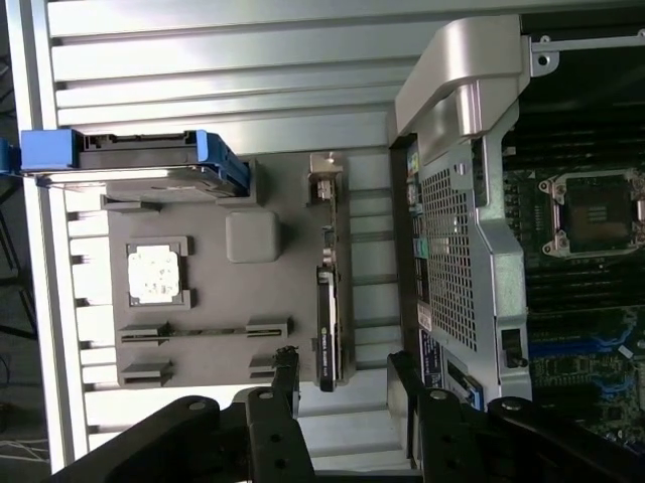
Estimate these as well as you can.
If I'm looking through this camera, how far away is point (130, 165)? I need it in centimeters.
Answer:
21.0 cm
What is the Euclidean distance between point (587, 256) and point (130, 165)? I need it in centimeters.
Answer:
37.0 cm
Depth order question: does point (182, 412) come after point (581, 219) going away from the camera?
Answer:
Nope
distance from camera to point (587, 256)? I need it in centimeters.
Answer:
35.0 cm
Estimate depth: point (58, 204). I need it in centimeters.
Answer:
36.5 cm
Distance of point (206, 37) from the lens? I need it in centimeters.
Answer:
36.1 cm
